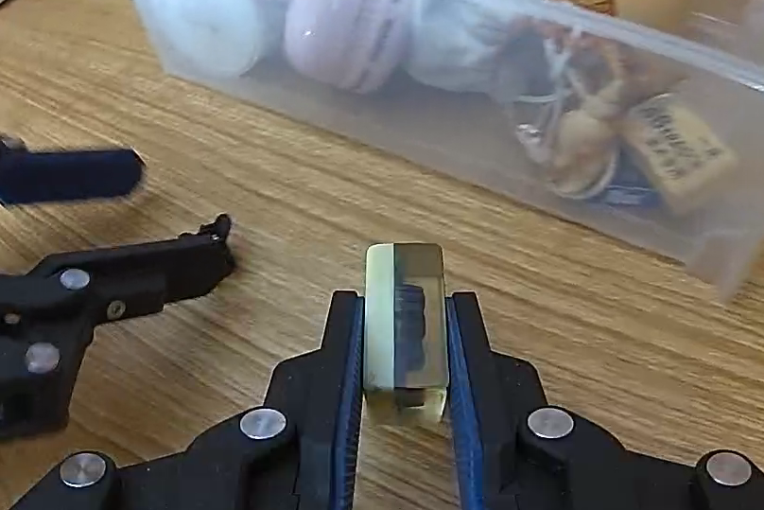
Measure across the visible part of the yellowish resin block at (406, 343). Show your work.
Actual size ≈ 3.5 cm
Edge pixels: (406, 242), (406, 410)
Apparent size = 410 - 242 = 168 px
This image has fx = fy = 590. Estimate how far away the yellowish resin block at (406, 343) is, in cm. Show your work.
Depth = focal length · actual size / apparent size = 590 · 3.5 / 168 = 12.3 cm
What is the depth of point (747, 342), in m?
0.141
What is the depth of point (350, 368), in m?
0.096
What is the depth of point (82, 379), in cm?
15.1
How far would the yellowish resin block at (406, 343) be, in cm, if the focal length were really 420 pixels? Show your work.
Depth = focal length · actual size / apparent size = 420 · 3.5 / 168 = 8.8 cm
